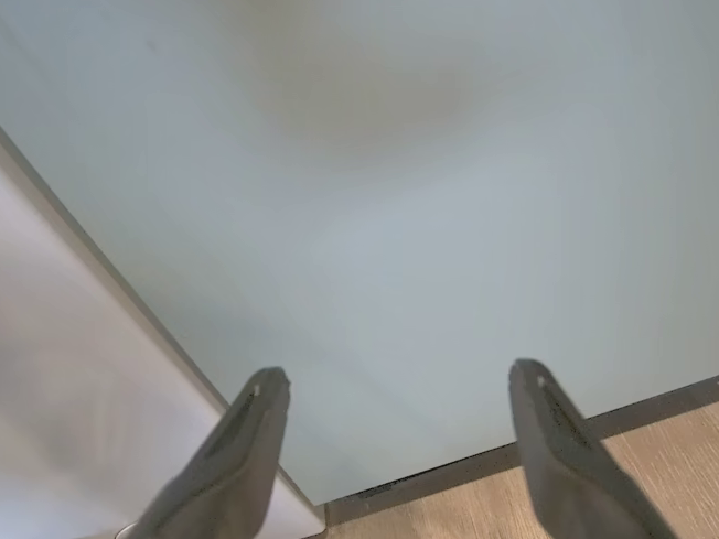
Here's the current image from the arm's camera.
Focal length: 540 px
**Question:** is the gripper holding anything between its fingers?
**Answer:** no, there's nothing between them

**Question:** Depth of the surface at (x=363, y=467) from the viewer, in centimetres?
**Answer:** 43.5 cm.

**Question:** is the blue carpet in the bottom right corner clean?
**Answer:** it's not blue carpet, it's a brown wood-look surface

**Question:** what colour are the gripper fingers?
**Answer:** the gripper fingers are grey.

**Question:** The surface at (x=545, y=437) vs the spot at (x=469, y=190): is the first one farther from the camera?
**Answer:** No.

